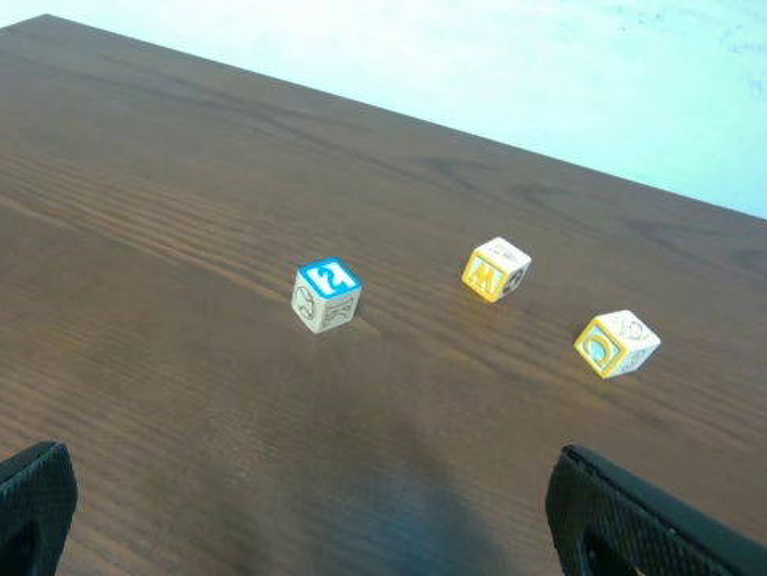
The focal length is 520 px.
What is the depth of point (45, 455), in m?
0.087
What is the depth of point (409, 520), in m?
0.240
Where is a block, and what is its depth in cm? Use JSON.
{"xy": [326, 288], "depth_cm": 30.3}
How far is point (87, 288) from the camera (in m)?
0.315
